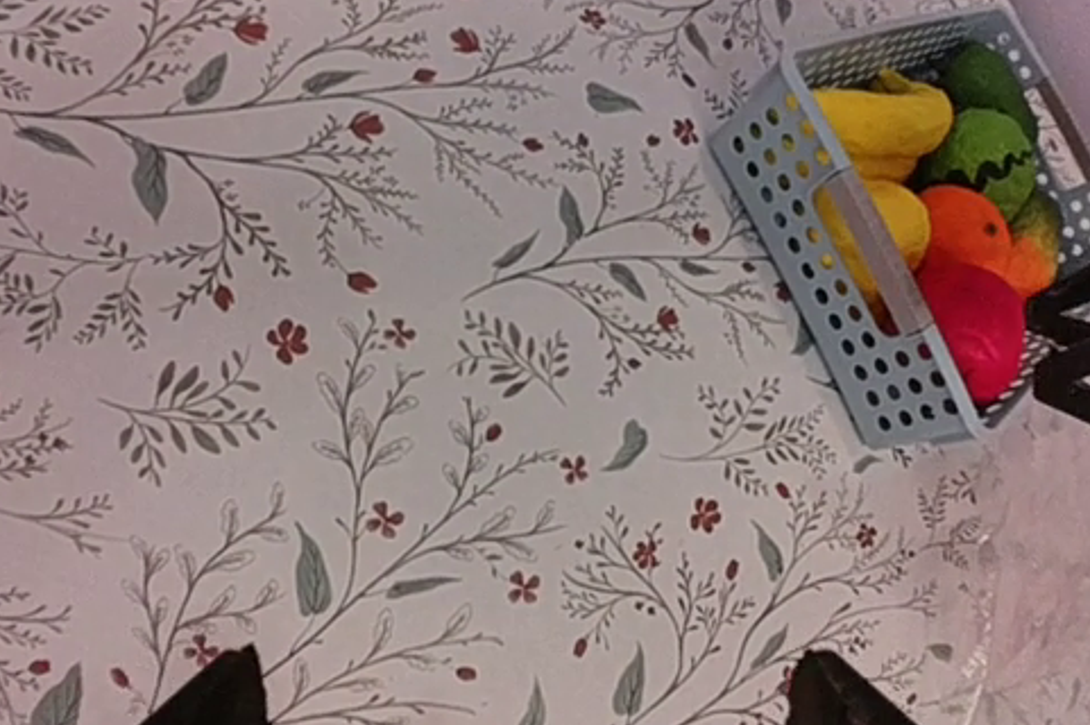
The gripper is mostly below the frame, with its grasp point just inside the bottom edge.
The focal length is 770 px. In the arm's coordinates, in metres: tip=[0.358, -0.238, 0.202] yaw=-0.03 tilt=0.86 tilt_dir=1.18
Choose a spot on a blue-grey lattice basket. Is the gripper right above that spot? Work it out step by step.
Blue-grey lattice basket: at (776, 150)
Spot straight below the gripper: (331, 612)
Offset right in the image ~ 0.190 m
Offset up in the image ~ 0.209 m
Image right, in the arm's axes = (cos(yaw), sin(yaw)) = (cos(-0.03), sin(-0.03)) = (1.000, -0.030)
Image up, in the arm's axes = (-sin(yaw), cos(yaw)) = (0.030, 1.000)
Move = offset right * image right + offset up * image up = 0.190 * (1.000, -0.030) + 0.209 * (0.030, 1.000) = (0.196, 0.203) m
Goal = tip + move = (0.358, -0.238) + (0.196, 0.203) = (0.554, -0.035) m
Length of the move = sqrt(0.196**2 + 0.203**2) = 0.282 m
Lined up (within 0.02 m)? 0.282 >= 0.02, so no
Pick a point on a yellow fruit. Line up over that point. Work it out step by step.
Yellow fruit: at (903, 211)
Spot straight below the gripper: (331, 612)
Offset right in the image ~ 0.249 m
Offset up in the image ~ 0.178 m
Image right, in the arm's axes = (cos(yaw), sin(yaw)) = (cos(-0.03), sin(-0.03)) = (1.000, -0.030)
Image up, in the arm's axes = (-sin(yaw), cos(yaw)) = (0.030, 1.000)
Move = offset right * image right + offset up * image up = 0.249 * (1.000, -0.030) + 0.178 * (0.030, 1.000) = (0.254, 0.171) m
Goal = tip + move = (0.358, -0.238) + (0.254, 0.171) = (0.612, -0.067) m
Length of the move = sqrt(0.254**2 + 0.171**2) = 0.306 m
Already lined up (within 0.02 m)? 0.306 >= 0.02, so no
